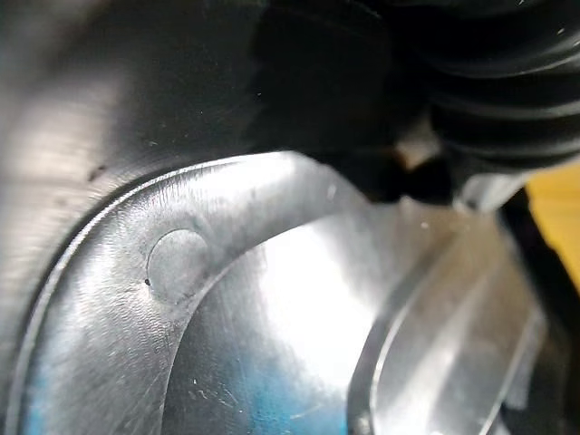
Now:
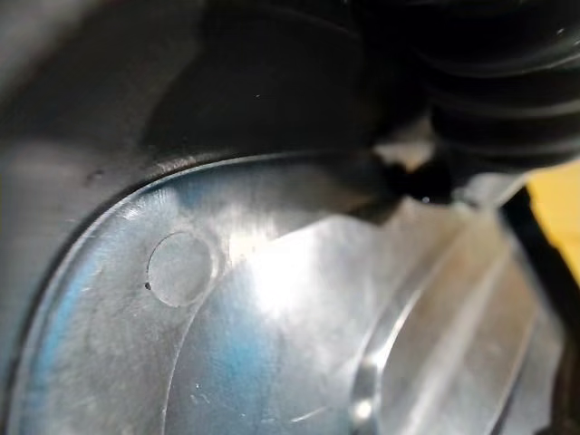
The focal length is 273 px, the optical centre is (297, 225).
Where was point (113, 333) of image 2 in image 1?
moved
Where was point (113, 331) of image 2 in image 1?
moved
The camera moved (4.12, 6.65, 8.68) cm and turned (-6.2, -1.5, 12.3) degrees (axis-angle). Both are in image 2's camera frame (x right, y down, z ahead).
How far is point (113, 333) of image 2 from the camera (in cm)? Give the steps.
In image 1: it moved, so can't triangulate
Depth by eye ≈ 5.3 cm
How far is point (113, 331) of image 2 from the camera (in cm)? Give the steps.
In image 1: it moved, so can't triangulate
Depth by eye ≈ 5.3 cm
